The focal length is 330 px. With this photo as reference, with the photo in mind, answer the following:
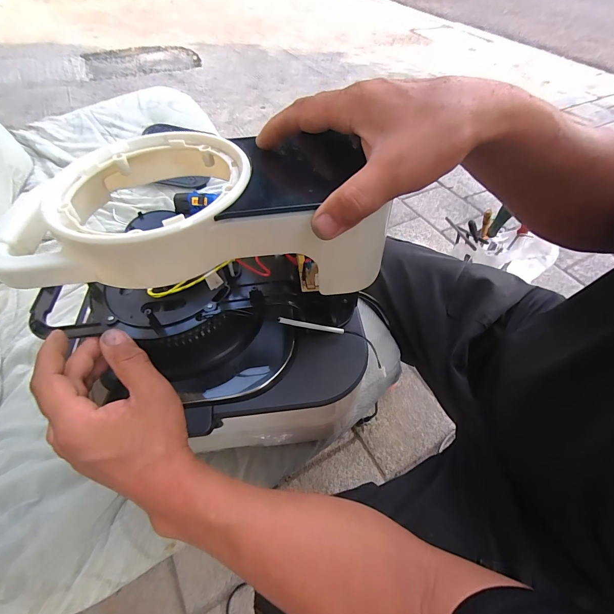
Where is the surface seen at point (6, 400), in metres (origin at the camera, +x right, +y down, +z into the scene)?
(-0.427, 0.134, 0.451)

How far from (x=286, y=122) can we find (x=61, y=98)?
2211mm

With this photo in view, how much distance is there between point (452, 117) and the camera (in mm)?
211

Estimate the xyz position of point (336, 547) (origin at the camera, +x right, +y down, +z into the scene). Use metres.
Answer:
(0.024, 0.193, 0.257)

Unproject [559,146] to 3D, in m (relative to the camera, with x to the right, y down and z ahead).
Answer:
(0.192, -0.121, 0.254)

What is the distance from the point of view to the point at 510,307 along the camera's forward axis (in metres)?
0.478

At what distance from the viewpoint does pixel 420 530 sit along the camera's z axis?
35.3 centimetres

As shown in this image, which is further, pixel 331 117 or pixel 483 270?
pixel 483 270

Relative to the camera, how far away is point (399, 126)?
0.718ft

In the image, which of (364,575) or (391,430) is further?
(391,430)

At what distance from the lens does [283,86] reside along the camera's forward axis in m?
2.209

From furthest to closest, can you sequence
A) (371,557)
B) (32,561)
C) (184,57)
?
(184,57)
(32,561)
(371,557)

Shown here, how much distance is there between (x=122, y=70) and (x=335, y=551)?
2747 mm

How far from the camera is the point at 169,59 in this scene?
2226 mm

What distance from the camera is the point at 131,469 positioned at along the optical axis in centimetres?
24.1

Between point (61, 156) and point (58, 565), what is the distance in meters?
0.894

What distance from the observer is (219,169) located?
0.333 m

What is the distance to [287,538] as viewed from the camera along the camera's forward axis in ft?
0.837

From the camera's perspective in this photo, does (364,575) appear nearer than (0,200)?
Yes

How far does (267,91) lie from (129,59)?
931 millimetres

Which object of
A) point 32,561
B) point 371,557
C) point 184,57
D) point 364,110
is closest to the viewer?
point 364,110

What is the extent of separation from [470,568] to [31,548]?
419 mm

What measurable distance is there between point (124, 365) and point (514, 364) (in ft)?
1.326
